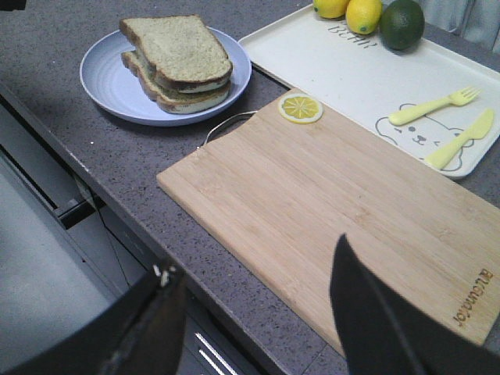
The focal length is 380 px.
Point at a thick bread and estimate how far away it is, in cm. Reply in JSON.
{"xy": [188, 58], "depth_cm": 49.2}
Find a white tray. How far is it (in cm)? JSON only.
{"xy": [309, 52], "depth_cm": 61.5}
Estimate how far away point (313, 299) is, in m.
0.34
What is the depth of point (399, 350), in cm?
6.7
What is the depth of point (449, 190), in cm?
42.6
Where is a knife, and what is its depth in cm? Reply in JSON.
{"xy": [440, 158], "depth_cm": 47.0}
